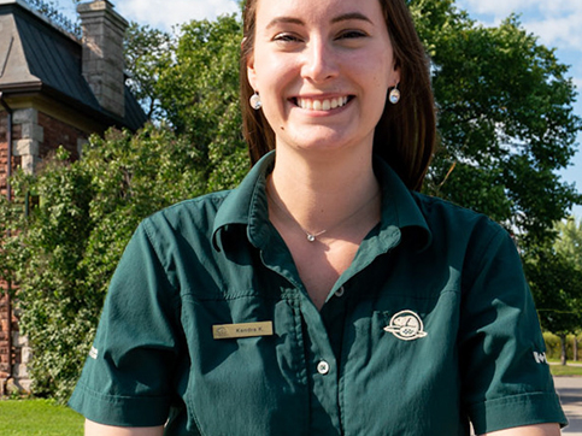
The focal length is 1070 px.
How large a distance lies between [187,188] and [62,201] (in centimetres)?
284

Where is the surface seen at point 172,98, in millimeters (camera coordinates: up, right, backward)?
(2563, -2557, -22660)

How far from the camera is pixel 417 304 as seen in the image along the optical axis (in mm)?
1629

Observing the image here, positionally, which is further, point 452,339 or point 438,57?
point 438,57

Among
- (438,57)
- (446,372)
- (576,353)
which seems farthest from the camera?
(576,353)

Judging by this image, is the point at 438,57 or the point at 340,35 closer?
the point at 340,35

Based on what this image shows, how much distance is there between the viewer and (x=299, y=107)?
1650 mm

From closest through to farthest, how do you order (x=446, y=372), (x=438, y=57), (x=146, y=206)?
(x=446, y=372)
(x=146, y=206)
(x=438, y=57)

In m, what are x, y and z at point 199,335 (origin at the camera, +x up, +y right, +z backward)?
(-0.17, -0.14, -1.58)

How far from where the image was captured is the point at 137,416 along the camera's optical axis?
5.03 feet

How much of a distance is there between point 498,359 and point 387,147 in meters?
0.48

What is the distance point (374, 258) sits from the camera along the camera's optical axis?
5.33 feet

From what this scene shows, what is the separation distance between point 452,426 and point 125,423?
47 centimetres

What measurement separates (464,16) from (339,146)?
2186 cm

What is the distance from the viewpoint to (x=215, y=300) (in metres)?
1.62

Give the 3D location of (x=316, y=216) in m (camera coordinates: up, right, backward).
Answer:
(0.00, 0.04, -1.77)

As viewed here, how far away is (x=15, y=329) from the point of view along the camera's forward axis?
20373 mm

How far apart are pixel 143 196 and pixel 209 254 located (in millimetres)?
15433

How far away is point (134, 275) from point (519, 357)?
1.90 ft

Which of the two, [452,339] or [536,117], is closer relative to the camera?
[452,339]

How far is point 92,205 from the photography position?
17.7 m

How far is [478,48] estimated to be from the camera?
69.5 feet

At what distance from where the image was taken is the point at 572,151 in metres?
23.6
